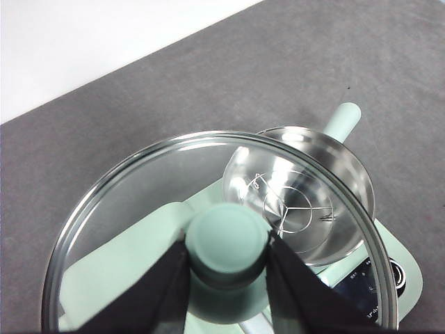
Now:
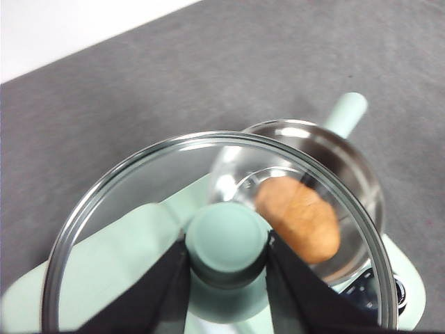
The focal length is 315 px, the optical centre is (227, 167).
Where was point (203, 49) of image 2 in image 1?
[213, 69]
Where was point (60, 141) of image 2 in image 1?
[91, 155]
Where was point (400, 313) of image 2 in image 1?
[399, 295]
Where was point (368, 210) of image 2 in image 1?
[364, 201]
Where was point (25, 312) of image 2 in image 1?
[71, 297]
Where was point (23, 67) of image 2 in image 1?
[56, 91]
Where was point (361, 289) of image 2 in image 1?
[362, 274]
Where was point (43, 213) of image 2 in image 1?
hidden
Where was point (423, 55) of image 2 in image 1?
[416, 65]
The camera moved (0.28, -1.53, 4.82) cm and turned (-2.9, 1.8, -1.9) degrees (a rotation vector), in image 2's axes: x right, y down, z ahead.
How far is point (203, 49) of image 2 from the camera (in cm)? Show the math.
In image 1: (213, 69)
Lens distortion: small
Without the rotation = (213, 69) rotated by (2.9, -1.8, 1.9) degrees = (206, 50)
Shift in x = 206 - 203 = 3 px, too small to triangulate
Depth by eye: about 53.3 cm
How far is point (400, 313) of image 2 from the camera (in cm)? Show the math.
In image 1: (399, 295)
Lens distortion: small
Without the rotation = (399, 295) rotated by (2.9, -1.8, 1.9) degrees = (379, 280)
Shift in y = 280 - 313 = -33 px
Pixels from centre = 280 - 167 = 113 px
Depth = (focal length * move down - pixels from centre * move ahead) / shift = (315 * (-1.53) - 113 * 4.82) / (-33) = (-481.95 - 544.66) / (-33) = -1026.61 / (-33) = 31.1 cm
